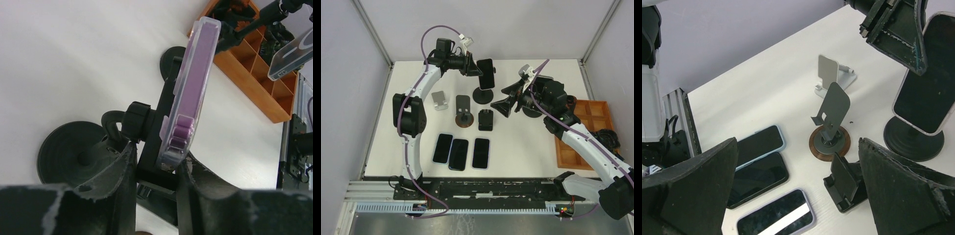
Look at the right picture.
the phone at (943, 73) distance from the point at (668, 36): 71.4cm
camera depth of the phone at (943, 73): 26.4cm
the point at (668, 36) depth (from camera): 63.8cm
the point at (818, 217) distance from lens: 39.7cm
farther item, the point at (782, 153) vs the point at (885, 60): the point at (885, 60)
measured distance the point at (922, 143) to the point at (782, 153): 29.5cm
